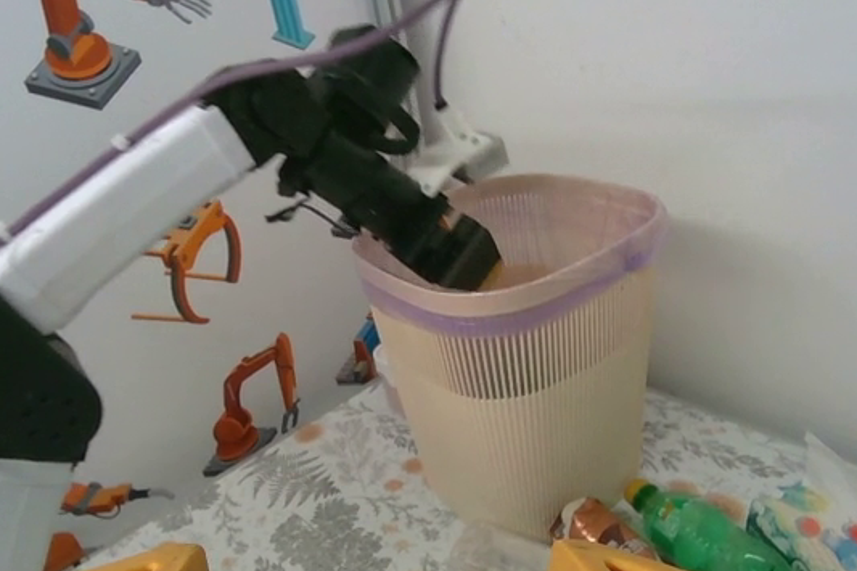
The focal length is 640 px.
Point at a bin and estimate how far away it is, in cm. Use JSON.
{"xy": [518, 377], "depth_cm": 51.6}
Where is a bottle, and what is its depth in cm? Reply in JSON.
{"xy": [688, 529], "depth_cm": 54.3}
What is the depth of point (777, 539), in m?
0.534
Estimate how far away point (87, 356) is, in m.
0.768
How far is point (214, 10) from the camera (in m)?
0.744
